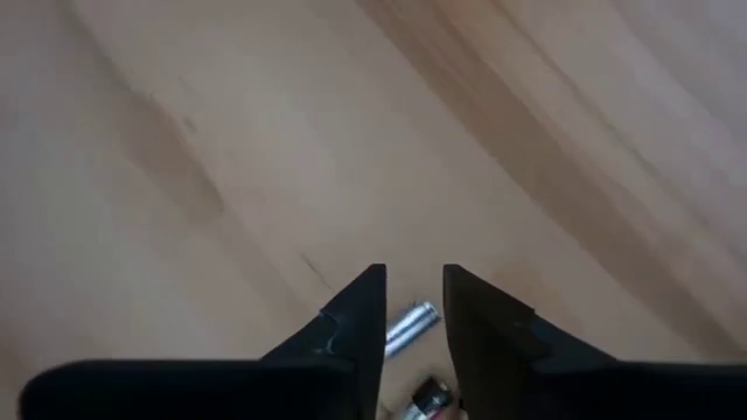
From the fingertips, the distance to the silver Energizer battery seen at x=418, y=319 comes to 6.5 cm.
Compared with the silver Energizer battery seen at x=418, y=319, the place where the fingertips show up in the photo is higher.
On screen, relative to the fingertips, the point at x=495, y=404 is lower.
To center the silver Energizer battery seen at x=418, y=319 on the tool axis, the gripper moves 0.8 cm to the right and 4.7 cm down.
